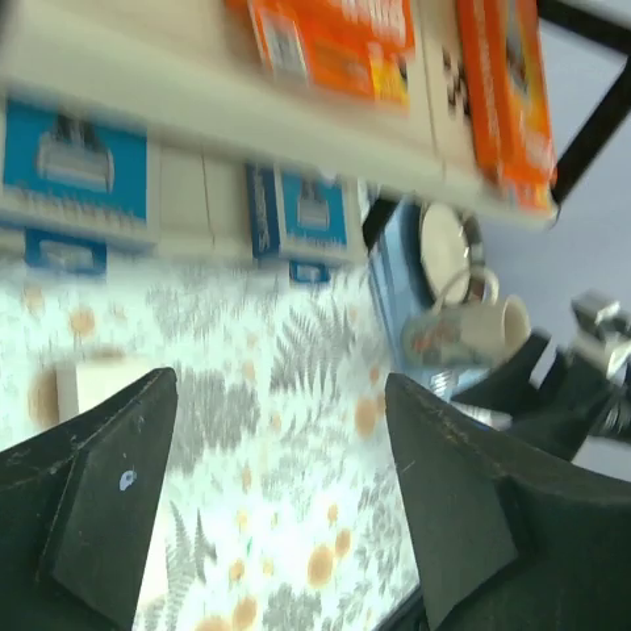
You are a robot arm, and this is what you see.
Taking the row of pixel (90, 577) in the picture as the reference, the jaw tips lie above it.
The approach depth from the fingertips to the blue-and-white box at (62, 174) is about 17.5 cm.
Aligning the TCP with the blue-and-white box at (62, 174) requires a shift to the left.
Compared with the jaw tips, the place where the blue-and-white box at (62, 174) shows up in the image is higher.
